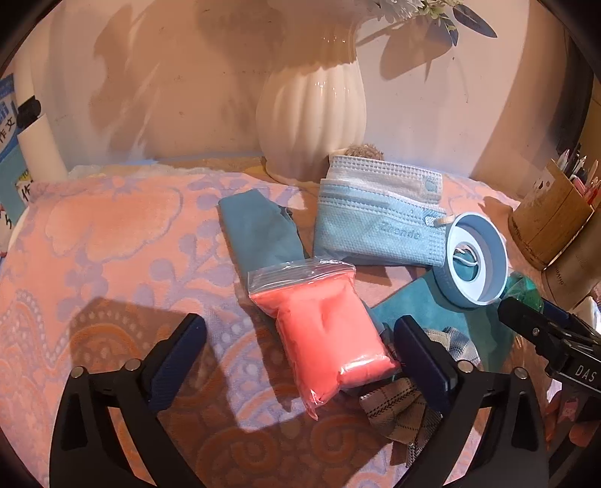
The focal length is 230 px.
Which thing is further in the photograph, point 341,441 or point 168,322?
point 168,322

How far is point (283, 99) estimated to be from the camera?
135 mm

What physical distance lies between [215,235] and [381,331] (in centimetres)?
11.7

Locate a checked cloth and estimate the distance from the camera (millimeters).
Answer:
(406,409), 75 millimeters

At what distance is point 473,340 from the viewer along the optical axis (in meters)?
0.112

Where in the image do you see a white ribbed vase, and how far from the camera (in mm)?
(312, 116), 138 mm

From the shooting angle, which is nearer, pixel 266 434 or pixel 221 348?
pixel 266 434

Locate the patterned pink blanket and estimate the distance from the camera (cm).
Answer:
(113, 244), 12.6 cm

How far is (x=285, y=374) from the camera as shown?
3.94 inches

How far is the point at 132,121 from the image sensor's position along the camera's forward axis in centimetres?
18.3

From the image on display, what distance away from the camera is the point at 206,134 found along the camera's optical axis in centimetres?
22.0

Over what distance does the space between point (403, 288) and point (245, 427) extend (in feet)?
0.385

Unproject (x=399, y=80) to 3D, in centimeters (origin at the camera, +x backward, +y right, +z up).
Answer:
(-18.7, 11.4, 19.0)

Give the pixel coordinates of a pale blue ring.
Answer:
[475,259]

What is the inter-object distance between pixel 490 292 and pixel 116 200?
0.992 feet

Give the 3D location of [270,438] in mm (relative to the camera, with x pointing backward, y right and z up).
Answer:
(-79, -12, -86)

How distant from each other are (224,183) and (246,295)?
0.327 ft

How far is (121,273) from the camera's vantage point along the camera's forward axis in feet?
0.382

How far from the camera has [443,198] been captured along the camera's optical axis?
0.208m

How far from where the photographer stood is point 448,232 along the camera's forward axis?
0.411 ft

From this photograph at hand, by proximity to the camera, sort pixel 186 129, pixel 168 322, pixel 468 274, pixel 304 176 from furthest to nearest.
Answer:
pixel 186 129 > pixel 304 176 > pixel 468 274 > pixel 168 322

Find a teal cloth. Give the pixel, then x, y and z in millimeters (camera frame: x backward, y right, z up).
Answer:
(259, 233), at (-139, -23, 11)
